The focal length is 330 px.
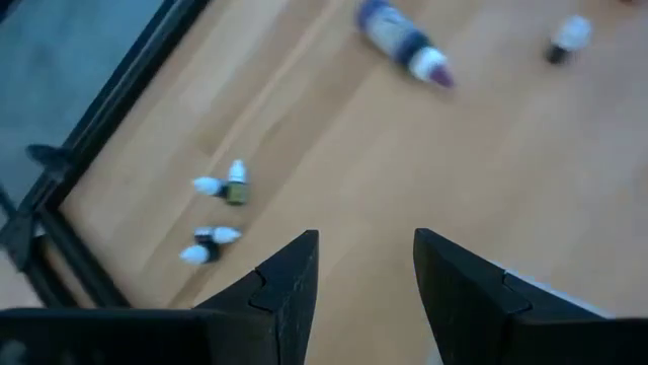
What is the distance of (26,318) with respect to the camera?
35 millimetres

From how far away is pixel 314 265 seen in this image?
9.1 cm

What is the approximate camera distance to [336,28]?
35.6cm

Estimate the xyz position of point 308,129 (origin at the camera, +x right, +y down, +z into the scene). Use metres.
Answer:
(-0.020, -0.059, 0.345)

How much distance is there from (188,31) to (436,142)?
33.8cm

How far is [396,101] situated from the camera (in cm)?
32.3

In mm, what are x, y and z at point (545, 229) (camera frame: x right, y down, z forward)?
(180, 36, 269)

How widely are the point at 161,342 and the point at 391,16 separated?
12.89 inches

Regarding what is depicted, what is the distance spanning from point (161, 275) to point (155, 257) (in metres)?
0.023

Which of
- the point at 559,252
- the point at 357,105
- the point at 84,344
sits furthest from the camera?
the point at 357,105

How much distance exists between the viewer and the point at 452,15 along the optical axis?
32.2 centimetres

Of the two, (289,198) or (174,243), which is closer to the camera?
(289,198)

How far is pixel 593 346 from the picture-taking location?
0.040 meters

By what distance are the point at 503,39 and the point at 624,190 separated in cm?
16.4

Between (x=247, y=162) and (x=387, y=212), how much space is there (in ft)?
0.526

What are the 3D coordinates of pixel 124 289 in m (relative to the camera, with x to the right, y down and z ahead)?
(-0.236, 0.120, 0.378)

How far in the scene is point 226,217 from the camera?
0.355 meters

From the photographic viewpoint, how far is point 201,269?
1.158ft

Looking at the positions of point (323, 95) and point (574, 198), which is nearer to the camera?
point (574, 198)

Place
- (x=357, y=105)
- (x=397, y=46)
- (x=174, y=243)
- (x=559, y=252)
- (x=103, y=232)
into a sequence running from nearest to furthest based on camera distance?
(x=559, y=252) < (x=397, y=46) < (x=357, y=105) < (x=174, y=243) < (x=103, y=232)

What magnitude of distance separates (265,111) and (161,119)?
0.468ft

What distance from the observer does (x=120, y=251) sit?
38.8cm

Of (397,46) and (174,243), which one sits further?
(174,243)
